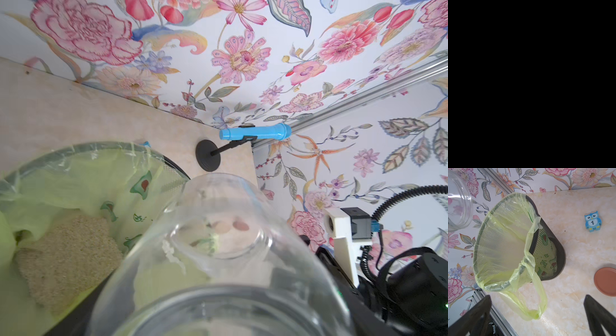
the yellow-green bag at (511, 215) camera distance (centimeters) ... 30.0
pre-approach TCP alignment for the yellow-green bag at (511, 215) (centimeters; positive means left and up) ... [8.7, 4.1]
